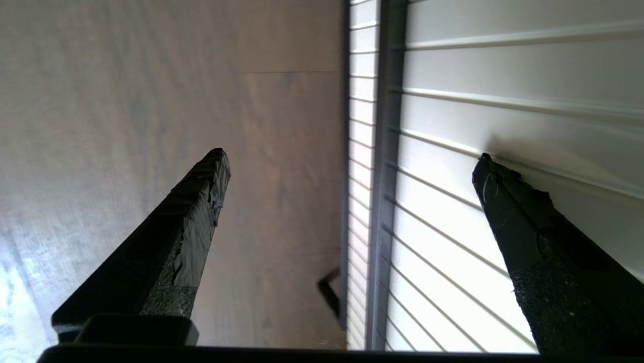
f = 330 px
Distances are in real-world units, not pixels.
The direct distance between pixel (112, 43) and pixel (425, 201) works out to 35 cm.
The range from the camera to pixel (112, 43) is 33 cm.
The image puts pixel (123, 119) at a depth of 36 cm.
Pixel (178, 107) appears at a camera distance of 37 cm.
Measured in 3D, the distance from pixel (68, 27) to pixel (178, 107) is 12 cm.
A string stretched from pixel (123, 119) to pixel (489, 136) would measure 37 cm.
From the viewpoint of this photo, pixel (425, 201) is 19 cm away.
